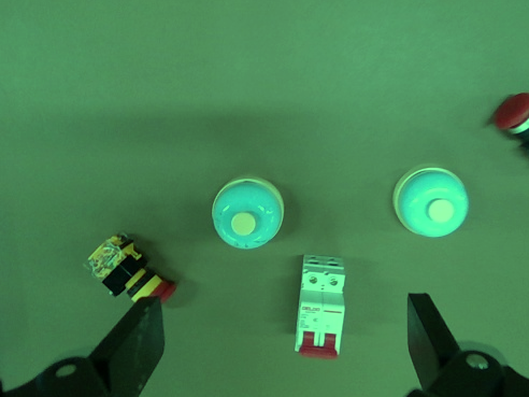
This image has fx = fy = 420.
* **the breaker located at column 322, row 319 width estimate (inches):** 1.5
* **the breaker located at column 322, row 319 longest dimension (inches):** 3.4
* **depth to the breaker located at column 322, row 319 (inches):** 13.1
